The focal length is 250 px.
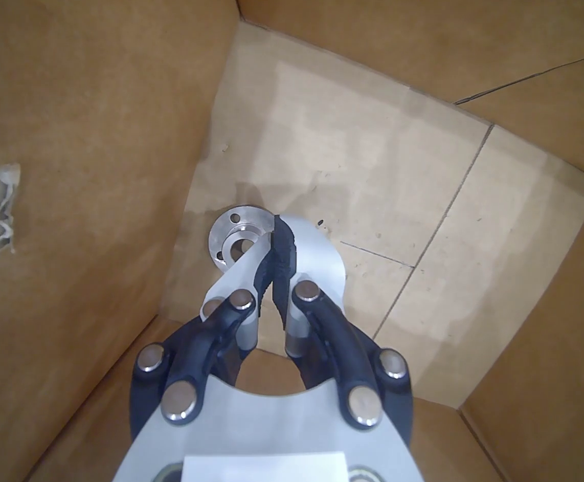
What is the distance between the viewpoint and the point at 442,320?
0.201 metres

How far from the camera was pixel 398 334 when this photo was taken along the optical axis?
0.668 feet

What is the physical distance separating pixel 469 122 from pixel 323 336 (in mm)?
171

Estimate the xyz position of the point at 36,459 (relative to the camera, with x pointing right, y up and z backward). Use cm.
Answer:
(-11.5, -10.0, -9.1)

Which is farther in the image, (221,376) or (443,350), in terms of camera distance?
(443,350)

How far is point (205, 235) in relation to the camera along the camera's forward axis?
0.574 feet

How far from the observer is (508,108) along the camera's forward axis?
13.2 cm

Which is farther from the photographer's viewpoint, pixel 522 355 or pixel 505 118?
pixel 522 355

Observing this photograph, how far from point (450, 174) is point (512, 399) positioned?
0.187m

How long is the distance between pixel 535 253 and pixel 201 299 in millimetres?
264

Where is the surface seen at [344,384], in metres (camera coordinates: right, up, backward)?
(0.013, -0.037, -0.063)

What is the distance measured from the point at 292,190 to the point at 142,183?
0.300 ft

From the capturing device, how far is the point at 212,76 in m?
0.134

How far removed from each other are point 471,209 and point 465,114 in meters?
0.064

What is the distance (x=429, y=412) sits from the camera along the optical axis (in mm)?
216

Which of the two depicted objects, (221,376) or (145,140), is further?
(145,140)

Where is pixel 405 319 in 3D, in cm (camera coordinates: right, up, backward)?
(9.1, -6.3, -20.0)

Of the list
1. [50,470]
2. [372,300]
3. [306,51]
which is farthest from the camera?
[372,300]

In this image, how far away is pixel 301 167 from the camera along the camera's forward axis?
16.4 cm

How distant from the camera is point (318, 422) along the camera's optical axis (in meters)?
0.059

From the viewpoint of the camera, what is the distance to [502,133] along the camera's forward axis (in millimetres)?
158

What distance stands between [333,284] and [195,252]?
12.1cm

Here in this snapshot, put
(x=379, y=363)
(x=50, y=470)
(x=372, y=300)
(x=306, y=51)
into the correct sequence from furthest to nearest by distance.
(x=372, y=300) > (x=306, y=51) > (x=50, y=470) > (x=379, y=363)
